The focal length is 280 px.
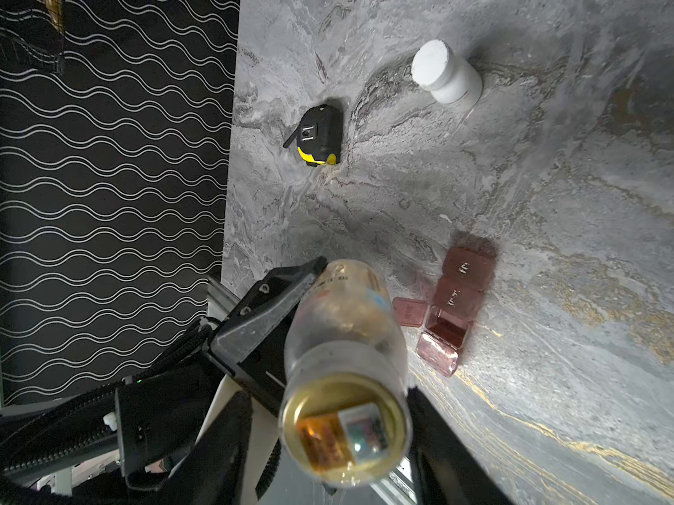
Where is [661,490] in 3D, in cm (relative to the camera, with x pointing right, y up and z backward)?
(21.7, -14.9, -20.1)

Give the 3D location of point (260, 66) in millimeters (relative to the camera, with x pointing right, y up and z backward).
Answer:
(-149, 334, -530)

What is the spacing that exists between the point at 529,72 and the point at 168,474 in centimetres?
40.1

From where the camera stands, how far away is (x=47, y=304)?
1.676 feet

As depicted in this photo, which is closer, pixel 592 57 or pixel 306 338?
pixel 306 338

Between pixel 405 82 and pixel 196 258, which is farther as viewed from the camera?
pixel 196 258

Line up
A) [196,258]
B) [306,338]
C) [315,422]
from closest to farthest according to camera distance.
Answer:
[315,422]
[306,338]
[196,258]

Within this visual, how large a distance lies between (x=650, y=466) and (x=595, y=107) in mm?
237

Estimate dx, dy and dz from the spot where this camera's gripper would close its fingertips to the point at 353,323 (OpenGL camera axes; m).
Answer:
(0.010, 0.025, -0.005)

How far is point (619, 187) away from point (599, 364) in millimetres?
122

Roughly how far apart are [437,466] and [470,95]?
27.3 cm

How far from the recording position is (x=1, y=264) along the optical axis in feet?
1.50

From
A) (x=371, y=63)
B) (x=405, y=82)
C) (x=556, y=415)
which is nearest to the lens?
(x=556, y=415)

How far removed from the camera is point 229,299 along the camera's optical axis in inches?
25.58

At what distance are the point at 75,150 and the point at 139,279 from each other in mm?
261

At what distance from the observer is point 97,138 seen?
511 mm

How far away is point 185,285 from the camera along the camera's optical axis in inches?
27.23

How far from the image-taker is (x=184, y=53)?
583 mm

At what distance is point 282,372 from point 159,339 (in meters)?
0.64

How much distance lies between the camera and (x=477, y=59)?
0.27 metres

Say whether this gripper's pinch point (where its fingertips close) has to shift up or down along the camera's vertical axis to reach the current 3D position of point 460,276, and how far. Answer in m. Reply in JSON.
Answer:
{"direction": "up", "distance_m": 0.028}

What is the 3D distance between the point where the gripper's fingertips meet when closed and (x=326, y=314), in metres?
0.03

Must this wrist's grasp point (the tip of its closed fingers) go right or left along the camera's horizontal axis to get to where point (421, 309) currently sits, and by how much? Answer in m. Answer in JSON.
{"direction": "right", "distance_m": 0.088}

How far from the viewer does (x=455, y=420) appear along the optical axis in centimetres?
29.6

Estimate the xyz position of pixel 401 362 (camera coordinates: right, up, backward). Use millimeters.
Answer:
(22, -36, -100)

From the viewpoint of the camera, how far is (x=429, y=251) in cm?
30.8

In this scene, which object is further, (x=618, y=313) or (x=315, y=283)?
(x=618, y=313)
